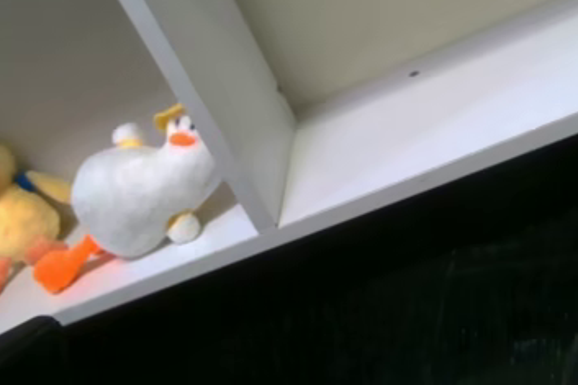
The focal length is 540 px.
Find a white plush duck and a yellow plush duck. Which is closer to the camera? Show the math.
White plush duck: pixel (141, 187), depth ~ 34.6 cm
Yellow plush duck: pixel (10, 218), depth ~ 44.3 cm
Comparison: 34.6 < 44.3
Closer to the camera: white plush duck
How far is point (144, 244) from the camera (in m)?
0.365
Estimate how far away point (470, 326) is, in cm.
31.4
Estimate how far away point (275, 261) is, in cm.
46.3
